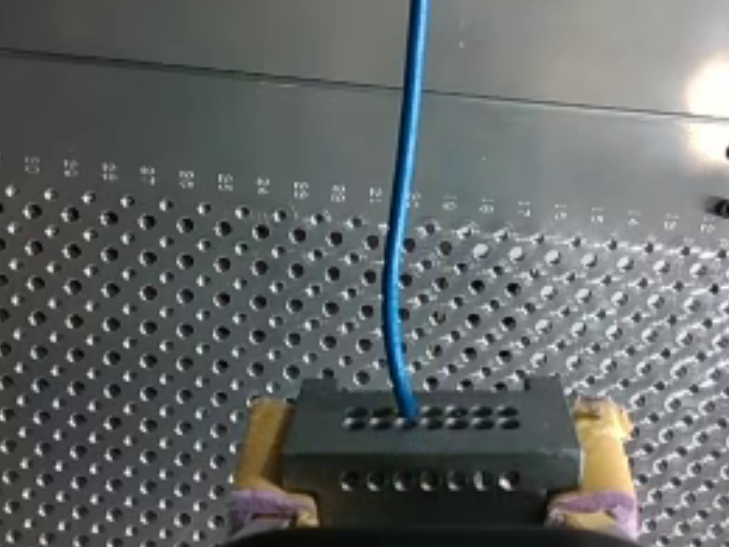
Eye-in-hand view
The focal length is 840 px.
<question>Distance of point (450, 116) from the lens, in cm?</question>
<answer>Somewhere near 43.7 cm.</answer>
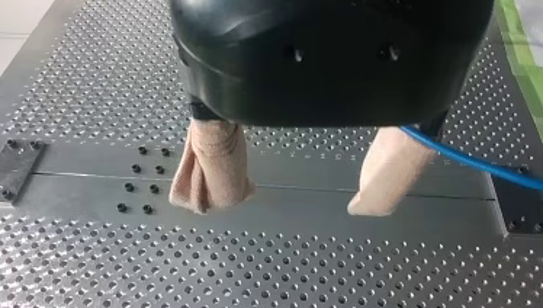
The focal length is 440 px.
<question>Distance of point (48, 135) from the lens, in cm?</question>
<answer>Somewhere near 60.3 cm.</answer>
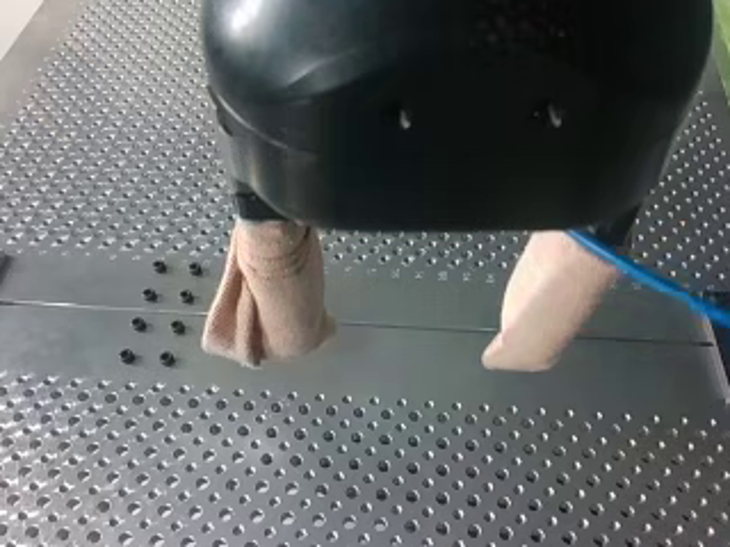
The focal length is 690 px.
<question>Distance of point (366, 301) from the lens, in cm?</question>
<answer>Somewhere near 55.8 cm.</answer>
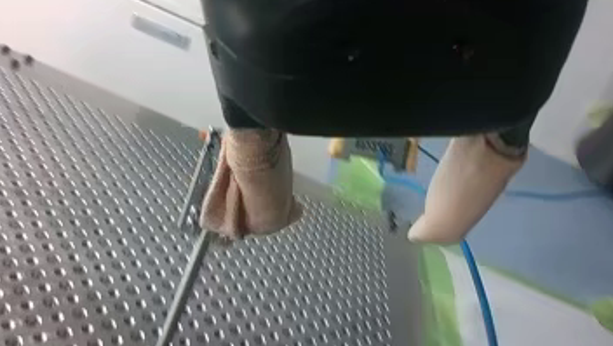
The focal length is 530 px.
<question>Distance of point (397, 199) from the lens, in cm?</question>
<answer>Somewhere near 78.2 cm.</answer>
